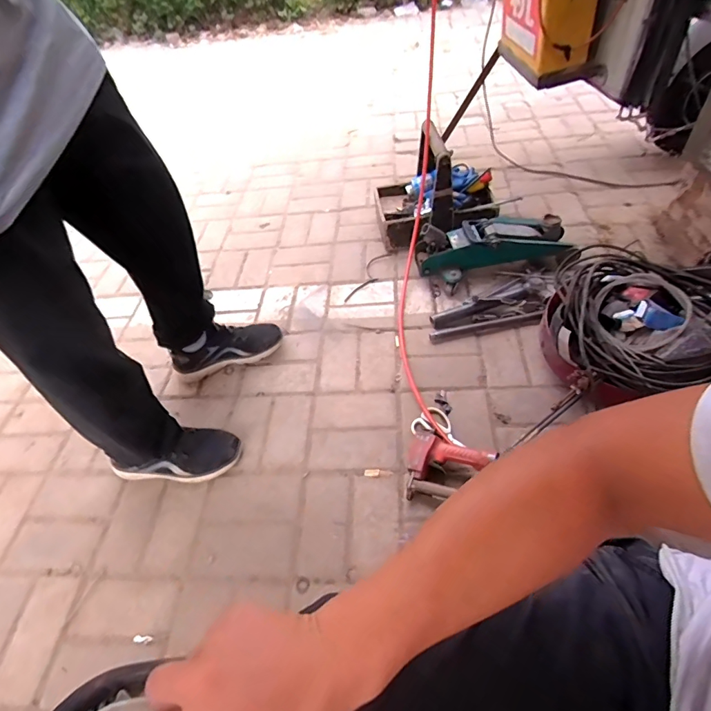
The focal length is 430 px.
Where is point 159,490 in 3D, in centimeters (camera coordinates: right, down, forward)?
(-41.8, 28.7, 91.1)

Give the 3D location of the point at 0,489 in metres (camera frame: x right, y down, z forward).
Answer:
(-0.809, 0.306, 0.975)

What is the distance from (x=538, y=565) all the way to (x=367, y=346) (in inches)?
33.20

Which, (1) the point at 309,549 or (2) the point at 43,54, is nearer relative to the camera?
(2) the point at 43,54

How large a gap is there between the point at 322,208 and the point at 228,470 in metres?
1.026

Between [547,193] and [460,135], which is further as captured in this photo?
[460,135]

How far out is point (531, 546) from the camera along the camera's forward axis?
27.2 centimetres

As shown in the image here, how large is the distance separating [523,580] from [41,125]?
27.10 inches

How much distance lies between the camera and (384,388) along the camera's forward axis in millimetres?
1007

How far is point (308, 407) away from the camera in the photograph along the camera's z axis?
0.990m

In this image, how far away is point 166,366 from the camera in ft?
3.739

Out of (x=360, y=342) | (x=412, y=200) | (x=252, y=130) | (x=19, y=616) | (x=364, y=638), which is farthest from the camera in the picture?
(x=252, y=130)

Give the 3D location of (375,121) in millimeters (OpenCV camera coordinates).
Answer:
(89, -1025, 1877)

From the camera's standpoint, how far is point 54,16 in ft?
1.797

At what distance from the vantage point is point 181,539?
0.836 metres

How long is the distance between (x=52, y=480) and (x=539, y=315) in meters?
1.207

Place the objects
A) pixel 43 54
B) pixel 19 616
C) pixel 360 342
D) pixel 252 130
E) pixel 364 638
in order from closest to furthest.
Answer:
pixel 364 638
pixel 43 54
pixel 19 616
pixel 360 342
pixel 252 130

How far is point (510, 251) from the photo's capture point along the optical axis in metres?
1.123

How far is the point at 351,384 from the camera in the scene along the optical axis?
1021 millimetres

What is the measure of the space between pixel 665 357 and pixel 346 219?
1.022 metres

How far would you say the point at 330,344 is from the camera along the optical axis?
1.107m

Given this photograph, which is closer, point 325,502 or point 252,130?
point 325,502

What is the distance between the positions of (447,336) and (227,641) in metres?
0.888
